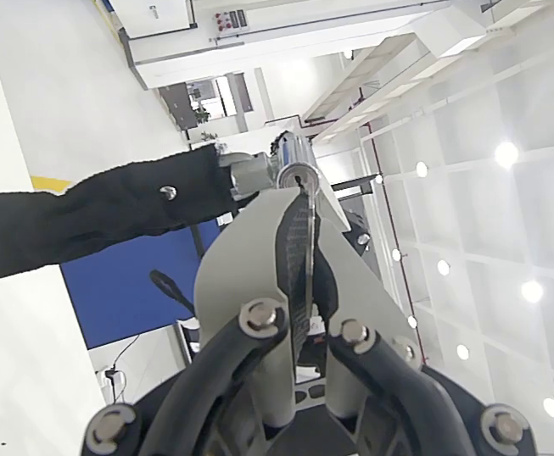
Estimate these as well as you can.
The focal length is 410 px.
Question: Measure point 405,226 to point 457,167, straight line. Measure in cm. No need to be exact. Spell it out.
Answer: One hundred eighty-nine centimetres.

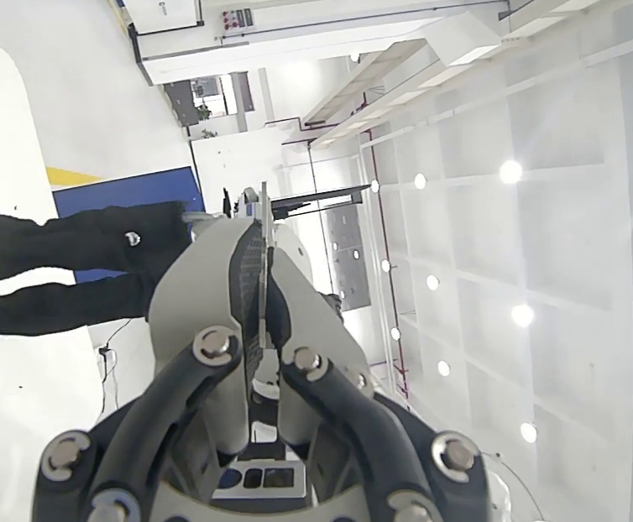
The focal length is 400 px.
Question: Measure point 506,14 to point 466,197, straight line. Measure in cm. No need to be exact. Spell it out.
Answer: One hundred seventy-nine centimetres.

